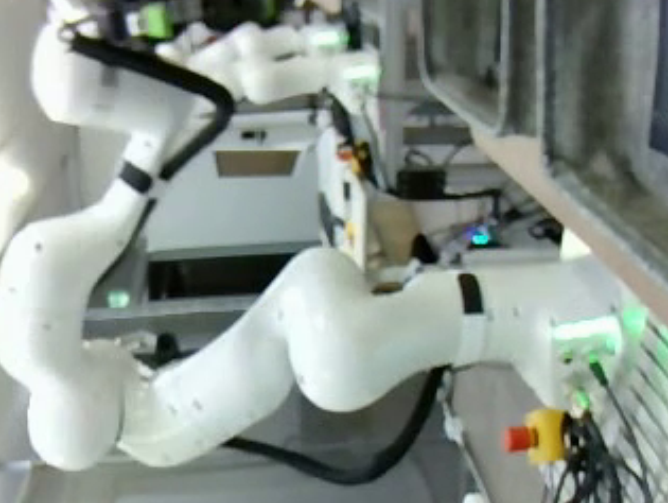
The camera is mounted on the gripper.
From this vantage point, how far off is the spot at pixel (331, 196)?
2.86 m
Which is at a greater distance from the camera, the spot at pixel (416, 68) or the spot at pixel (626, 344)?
The spot at pixel (416, 68)
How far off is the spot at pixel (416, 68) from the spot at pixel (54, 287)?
1.60 m
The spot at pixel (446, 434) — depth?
4.61 m
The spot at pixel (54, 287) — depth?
0.80 m
